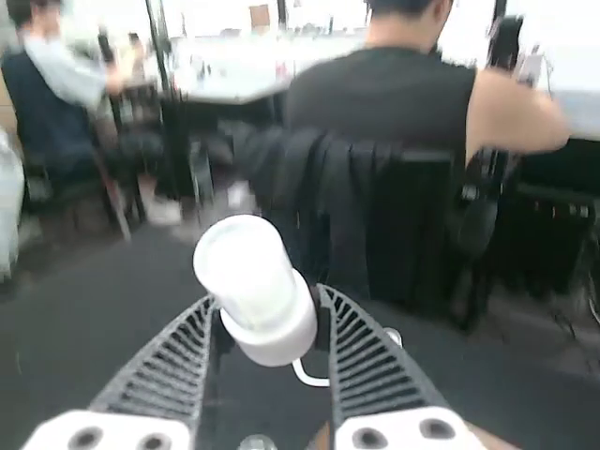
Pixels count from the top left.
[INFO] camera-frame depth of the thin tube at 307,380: 47.2 cm
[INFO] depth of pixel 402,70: 60.3 cm
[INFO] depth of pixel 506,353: 48.5 cm
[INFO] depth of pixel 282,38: 222.2 cm
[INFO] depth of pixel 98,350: 53.0 cm
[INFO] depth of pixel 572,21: 141.6 cm
